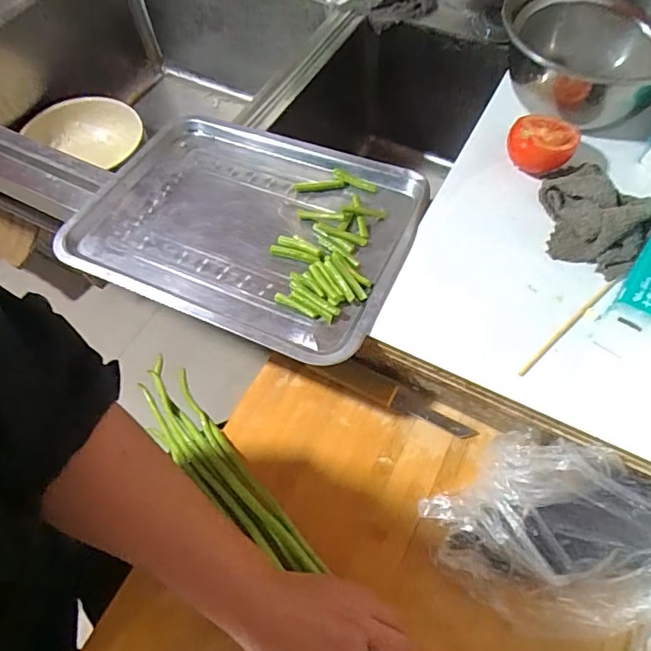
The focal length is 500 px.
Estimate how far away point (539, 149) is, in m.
0.501
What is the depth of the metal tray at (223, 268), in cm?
53.6
